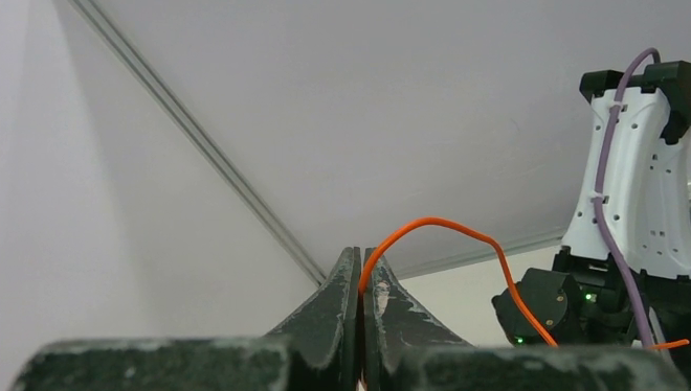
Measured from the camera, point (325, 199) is 1053 mm away.
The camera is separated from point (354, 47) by 812 mm.
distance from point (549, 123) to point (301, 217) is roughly 597 mm
